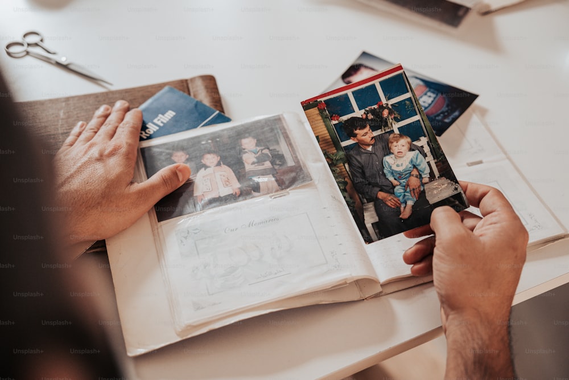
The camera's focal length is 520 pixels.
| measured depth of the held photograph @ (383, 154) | 46.1cm. |
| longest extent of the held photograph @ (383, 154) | 14.1cm. |
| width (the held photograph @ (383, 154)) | 9.6cm. |
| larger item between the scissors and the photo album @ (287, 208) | The photo album. |
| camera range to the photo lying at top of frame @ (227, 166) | 48.9cm. |
